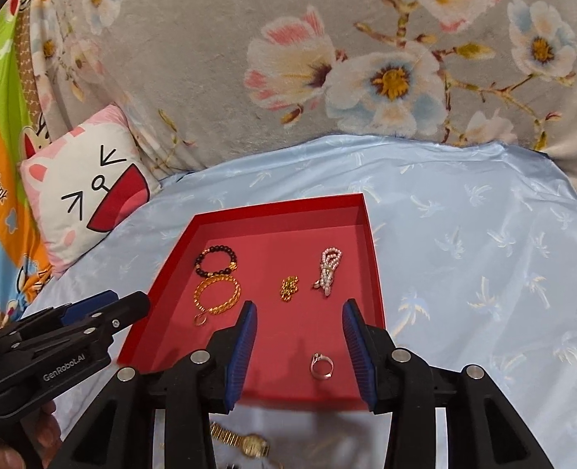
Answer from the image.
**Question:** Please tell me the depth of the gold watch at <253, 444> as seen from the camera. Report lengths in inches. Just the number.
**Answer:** 5.9

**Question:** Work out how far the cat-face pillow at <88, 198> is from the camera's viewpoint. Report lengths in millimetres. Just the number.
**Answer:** 451

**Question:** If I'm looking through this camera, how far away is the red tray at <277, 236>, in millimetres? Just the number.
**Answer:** 354

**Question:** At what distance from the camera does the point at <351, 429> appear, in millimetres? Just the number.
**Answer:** 150

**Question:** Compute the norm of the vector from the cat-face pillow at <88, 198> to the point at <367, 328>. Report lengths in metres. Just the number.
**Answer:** 0.622

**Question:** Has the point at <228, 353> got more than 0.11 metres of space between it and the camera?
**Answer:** no

